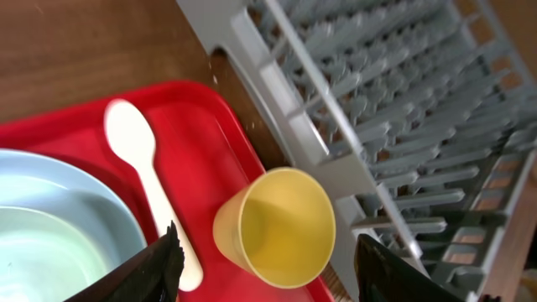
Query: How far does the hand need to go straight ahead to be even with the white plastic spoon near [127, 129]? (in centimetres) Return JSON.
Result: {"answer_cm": 12.9}
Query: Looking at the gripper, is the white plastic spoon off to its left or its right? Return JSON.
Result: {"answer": "left"}
